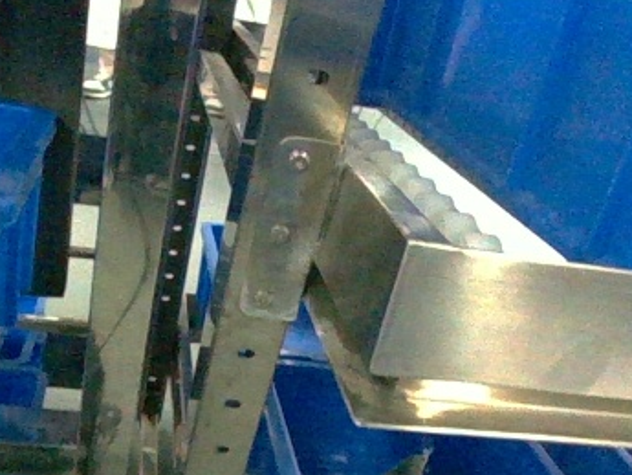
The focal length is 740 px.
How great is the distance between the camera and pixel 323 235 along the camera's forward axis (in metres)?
0.458

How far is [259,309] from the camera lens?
1.583ft

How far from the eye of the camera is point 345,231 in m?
0.417

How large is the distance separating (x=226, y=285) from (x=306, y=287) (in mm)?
57

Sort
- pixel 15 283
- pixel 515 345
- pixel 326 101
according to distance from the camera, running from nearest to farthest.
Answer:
pixel 515 345 < pixel 326 101 < pixel 15 283

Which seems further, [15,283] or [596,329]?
[15,283]

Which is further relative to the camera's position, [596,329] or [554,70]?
[554,70]

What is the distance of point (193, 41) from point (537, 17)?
0.760 ft

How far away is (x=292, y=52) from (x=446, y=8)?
11.39 inches

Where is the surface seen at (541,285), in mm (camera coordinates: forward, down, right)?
(344, 22, 100)

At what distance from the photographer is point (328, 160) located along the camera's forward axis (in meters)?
0.434

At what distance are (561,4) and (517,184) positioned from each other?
10.4 cm

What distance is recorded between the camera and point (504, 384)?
1.206ft

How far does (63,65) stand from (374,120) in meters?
0.289

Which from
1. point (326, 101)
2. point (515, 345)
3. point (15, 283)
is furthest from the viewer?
point (15, 283)

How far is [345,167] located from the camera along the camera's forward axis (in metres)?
0.433

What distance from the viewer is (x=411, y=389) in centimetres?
38.0

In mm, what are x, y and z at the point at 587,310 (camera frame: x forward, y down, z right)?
(354, 35, 124)

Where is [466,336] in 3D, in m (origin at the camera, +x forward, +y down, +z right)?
(0.351, 0.047, 0.069)

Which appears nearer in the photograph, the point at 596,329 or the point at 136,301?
the point at 596,329

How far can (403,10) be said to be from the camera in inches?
29.36

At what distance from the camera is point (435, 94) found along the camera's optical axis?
2.128ft

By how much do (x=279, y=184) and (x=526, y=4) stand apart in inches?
8.04
